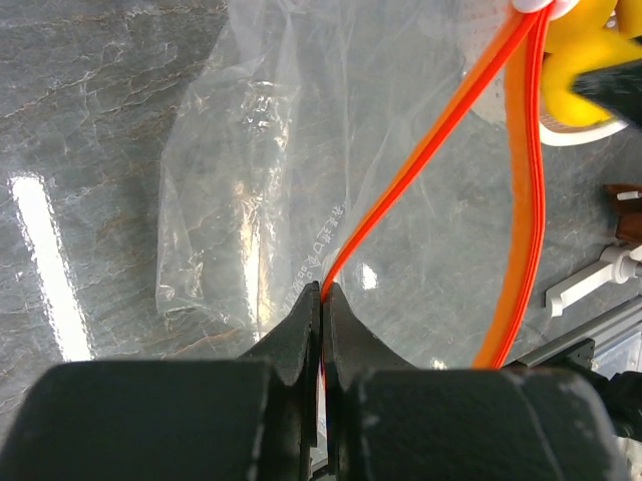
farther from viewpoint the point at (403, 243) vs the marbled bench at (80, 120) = point at (403, 243)
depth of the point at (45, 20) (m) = 0.23
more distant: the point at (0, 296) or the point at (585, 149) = point at (585, 149)
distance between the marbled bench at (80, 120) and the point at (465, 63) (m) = 0.34
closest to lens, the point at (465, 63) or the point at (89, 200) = point at (89, 200)
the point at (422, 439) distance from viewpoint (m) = 0.03
